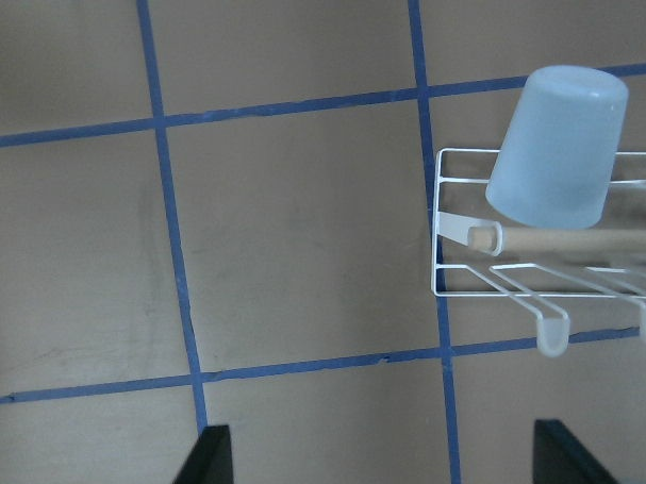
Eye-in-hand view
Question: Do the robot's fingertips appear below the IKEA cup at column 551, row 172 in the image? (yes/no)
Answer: Yes

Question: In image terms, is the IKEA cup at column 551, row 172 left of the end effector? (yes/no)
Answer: No

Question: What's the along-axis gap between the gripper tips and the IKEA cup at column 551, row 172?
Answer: 145mm

